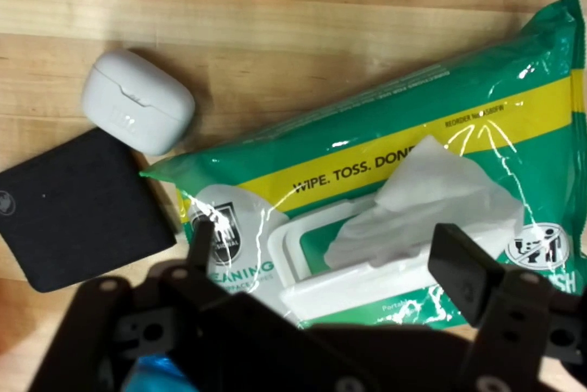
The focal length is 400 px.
Q: Test: the pale earbud case at (138, 100) width greater than 3.5 cm?
(1) Yes
(2) No
A: 1
Q: When you look at this picture and think about how far things are from the camera, which would you say is nearer, the crumpled white wipe at (409, 218) or the pale earbud case at (138, 100)?
(1) the crumpled white wipe
(2) the pale earbud case
A: 1
Q: How far do you reckon the black wallet at (77, 212) is from the crumpled white wipe at (409, 218)?
(1) 10 cm
(2) 21 cm
(3) 43 cm
(4) 90 cm
A: 2
Q: How far away does the black wallet at (77, 212) sit from the point where this was shot?
(1) 27 cm
(2) 15 cm
(3) 8 cm
(4) 48 cm
A: 1
